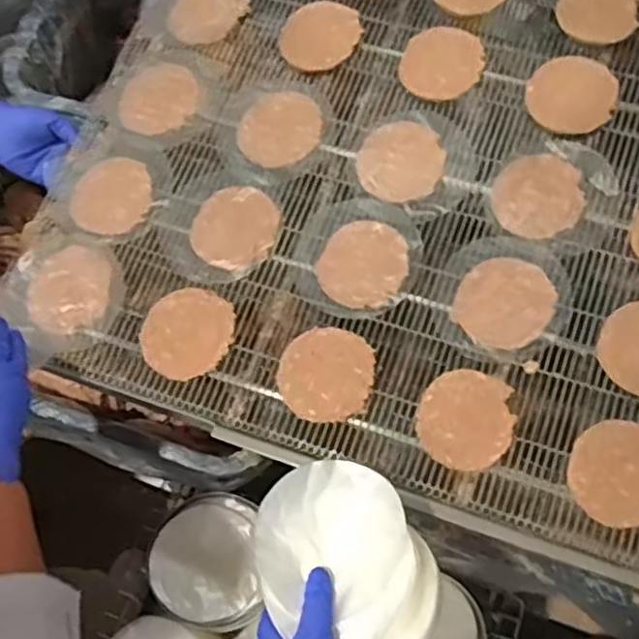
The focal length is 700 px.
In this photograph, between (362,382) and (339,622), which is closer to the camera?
(339,622)

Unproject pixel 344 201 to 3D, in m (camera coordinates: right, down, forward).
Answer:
(0.025, -0.114, 0.704)

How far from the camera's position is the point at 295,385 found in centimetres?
63.6

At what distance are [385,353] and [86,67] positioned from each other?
0.714 m

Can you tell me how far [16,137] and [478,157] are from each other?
51.2 centimetres

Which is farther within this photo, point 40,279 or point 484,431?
point 40,279

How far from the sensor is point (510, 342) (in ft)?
2.050

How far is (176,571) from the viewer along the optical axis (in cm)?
75.5

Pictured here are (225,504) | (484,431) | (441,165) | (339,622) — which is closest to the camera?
(339,622)

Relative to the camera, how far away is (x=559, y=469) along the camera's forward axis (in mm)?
581

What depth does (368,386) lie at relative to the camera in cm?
62.5

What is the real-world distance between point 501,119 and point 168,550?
0.573 meters

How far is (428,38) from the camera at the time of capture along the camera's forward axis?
0.752 meters

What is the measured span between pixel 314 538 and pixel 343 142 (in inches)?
15.97

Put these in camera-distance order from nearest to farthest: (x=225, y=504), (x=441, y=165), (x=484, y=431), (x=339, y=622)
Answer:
(x=339, y=622) → (x=484, y=431) → (x=441, y=165) → (x=225, y=504)

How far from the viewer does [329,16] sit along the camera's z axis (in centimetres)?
77.9

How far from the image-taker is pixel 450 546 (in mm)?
722

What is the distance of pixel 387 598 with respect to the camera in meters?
0.492

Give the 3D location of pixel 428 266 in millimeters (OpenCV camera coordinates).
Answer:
(103, -49, 665)

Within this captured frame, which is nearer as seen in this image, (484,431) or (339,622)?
(339,622)

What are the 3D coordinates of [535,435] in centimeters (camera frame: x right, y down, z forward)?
(18.5, 9.9, 59.1)

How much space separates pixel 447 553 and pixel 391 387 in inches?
8.74

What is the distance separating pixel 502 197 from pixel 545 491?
0.920 feet
